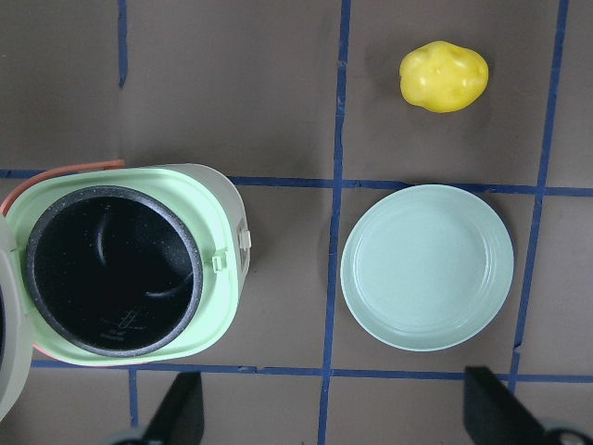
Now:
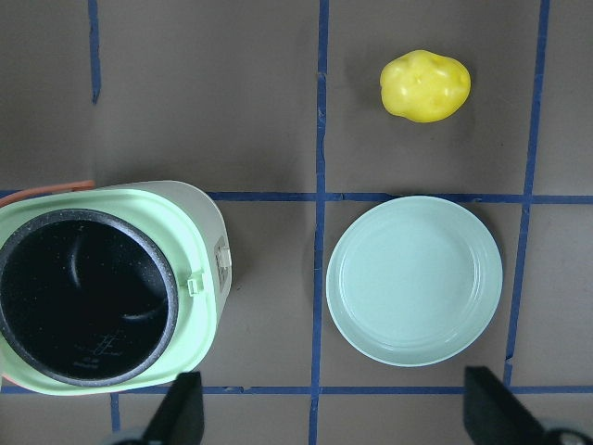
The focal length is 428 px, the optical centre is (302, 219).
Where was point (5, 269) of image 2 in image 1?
[39, 242]
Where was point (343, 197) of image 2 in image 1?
[359, 185]
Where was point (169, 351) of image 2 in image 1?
[192, 325]
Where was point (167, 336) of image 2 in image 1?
[191, 310]
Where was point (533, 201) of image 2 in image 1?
[546, 193]
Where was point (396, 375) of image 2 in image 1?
[406, 359]
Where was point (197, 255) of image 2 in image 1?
[222, 234]
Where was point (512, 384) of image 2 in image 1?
[520, 372]
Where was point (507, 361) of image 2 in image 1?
[515, 349]
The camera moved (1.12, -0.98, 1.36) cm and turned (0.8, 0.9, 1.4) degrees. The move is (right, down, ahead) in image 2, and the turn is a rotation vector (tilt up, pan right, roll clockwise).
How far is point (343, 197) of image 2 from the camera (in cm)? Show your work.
Same point in image 1: (359, 185)
Lens distortion: small
Corrected for the turn = (359, 185) rotated by (-0.8, -0.9, -1.4) degrees = (351, 190)
Shift in x = 351 - 343 = 8 px, too small to triangulate
Estimated depth ≈ 49.2 cm
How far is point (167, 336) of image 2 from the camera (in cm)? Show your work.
Same point in image 1: (191, 310)
Lens distortion: small
Corrected for the turn = (191, 310) rotated by (-0.8, -0.9, -1.4) degrees = (186, 319)
Shift in x = 186 - 167 = 19 px
Pixels from centre = 186 - 302 = -116 px
Depth = (focal length * move right - pixels from centre * move ahead) / shift = (428 * 1.12 - (-116) * 1.36) / 19 = (479.36 - (-157.76)) / 19 = 637.12 / 19 = 33.5 cm
